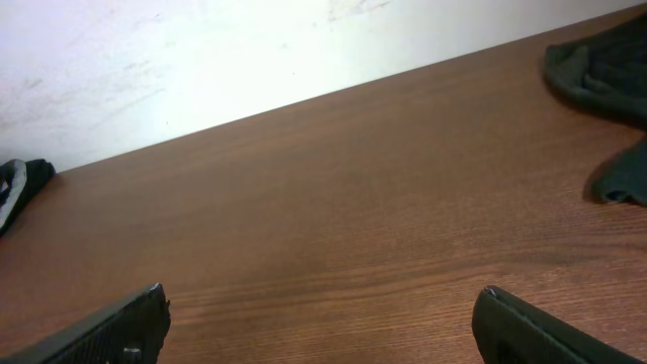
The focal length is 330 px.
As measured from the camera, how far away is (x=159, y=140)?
0.657 m

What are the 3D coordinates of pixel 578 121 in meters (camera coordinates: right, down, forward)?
(0.267, -0.061, 0.336)

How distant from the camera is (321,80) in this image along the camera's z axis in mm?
580

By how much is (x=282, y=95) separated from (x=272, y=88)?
0.022m

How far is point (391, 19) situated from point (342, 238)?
15.21 inches

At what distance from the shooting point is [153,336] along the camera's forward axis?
8.7 centimetres

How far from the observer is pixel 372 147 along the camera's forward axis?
0.413 meters

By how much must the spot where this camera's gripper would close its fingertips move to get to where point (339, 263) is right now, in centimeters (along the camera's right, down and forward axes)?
(1.6, 3.7, 19.2)

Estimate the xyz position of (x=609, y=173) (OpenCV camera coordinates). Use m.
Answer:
(0.242, -0.006, 0.272)

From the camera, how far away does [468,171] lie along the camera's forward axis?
0.327m

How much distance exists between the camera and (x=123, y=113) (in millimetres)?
622

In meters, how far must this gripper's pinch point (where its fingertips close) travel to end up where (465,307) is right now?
0.172

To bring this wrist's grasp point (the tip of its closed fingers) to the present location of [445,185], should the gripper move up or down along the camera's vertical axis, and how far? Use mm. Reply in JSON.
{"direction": "up", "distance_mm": 30}

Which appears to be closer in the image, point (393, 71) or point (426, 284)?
point (426, 284)

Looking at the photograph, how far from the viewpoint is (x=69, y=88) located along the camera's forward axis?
59.2 centimetres

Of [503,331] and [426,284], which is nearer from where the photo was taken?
[503,331]

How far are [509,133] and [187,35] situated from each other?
0.498 m

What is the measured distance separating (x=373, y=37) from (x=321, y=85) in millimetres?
117

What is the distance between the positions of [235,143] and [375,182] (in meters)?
0.283

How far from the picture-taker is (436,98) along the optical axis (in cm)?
46.3

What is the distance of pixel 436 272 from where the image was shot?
0.827ft

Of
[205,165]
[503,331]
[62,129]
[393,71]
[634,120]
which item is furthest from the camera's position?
[62,129]

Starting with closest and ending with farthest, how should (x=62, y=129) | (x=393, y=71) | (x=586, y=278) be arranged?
1. (x=586, y=278)
2. (x=393, y=71)
3. (x=62, y=129)

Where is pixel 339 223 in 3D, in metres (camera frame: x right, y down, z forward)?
(0.018, 0.043, 0.325)

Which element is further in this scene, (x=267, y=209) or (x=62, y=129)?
(x=62, y=129)

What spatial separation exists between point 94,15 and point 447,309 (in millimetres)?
641

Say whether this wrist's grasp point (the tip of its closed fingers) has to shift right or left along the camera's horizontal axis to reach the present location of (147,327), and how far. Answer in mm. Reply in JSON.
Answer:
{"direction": "left", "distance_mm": 44}
